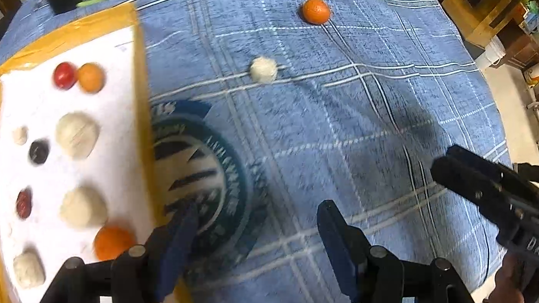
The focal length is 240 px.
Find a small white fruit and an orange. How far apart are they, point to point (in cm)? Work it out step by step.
Small white fruit: pixel (263, 69), depth ≈ 20.7 cm
Orange: pixel (90, 77), depth ≈ 17.6 cm
Gap across the image ≈ 16.2 cm
Depth gap = 20.7 − 17.6 = 3.1 cm
Straight-line distance = √(gap across the image² + depth gap²) = √(16.2² + 3.1²) = 16.5 cm
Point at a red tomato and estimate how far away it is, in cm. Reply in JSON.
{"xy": [64, 75], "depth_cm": 17.8}
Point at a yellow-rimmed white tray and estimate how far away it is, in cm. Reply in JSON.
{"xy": [141, 93], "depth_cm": 18.2}
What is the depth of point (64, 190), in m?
0.163
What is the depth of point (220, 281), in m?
0.158
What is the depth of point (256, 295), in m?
0.156
